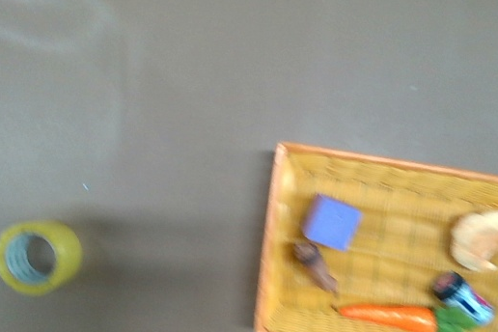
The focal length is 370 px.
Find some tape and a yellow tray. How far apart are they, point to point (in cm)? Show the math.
Tape: at (14, 268), depth: about 57.4 cm
Yellow tray: at (409, 201), depth: about 58.2 cm
Gap in the image plane: about 62.3 cm
Depth gap = 58.2 - 57.4 = 0.8 cm
Straight-line distance = sqrt(gap in the image plane^2 + depth gap^2) = sqrt(62.3^2 + 0.8^2) = 62.3 cm
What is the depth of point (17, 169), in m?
0.60
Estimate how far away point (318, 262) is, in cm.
53.7
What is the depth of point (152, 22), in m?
0.58
